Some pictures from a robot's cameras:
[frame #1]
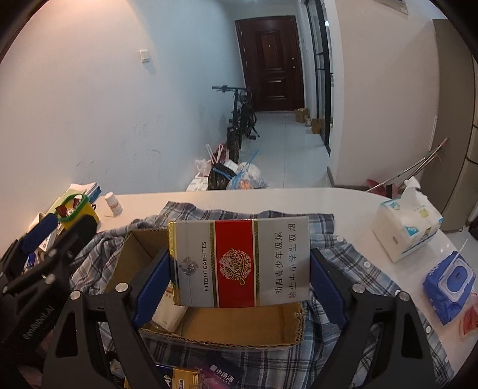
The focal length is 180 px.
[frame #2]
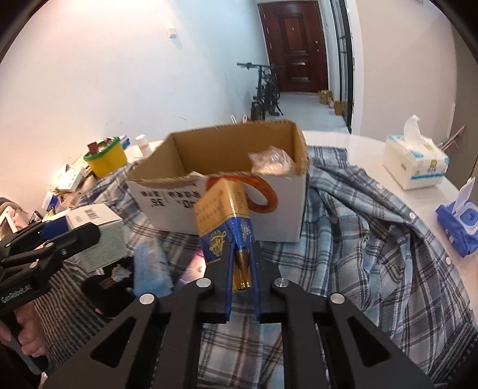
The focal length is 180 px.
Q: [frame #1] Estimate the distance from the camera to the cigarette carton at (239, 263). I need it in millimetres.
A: 100 millimetres.
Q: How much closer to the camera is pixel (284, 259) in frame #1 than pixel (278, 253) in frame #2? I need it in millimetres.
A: 94 millimetres.
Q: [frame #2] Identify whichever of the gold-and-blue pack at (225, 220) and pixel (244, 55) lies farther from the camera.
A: Pixel (244, 55).
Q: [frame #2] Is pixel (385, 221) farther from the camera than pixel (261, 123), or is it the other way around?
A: Pixel (261, 123).
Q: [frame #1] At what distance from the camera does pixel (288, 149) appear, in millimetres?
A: 2144 millimetres.
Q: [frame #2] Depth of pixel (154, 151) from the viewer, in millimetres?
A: 244 millimetres.
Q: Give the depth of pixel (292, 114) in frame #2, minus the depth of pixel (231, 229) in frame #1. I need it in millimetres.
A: 2279 millimetres.
